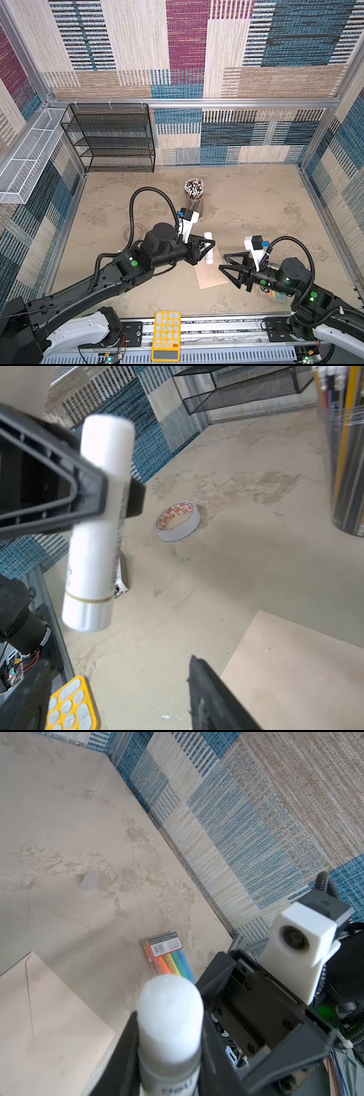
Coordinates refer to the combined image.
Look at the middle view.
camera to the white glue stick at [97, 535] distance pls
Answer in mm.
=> Approx. 100 mm.
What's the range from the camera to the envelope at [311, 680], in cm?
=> Approx. 25.6 cm.
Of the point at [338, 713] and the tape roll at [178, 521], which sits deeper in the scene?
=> The tape roll at [178, 521].
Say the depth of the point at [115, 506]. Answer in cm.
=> Approx. 10.2 cm.
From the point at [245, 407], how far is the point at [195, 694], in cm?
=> Approx. 79.1 cm.
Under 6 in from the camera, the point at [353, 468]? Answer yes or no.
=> No.
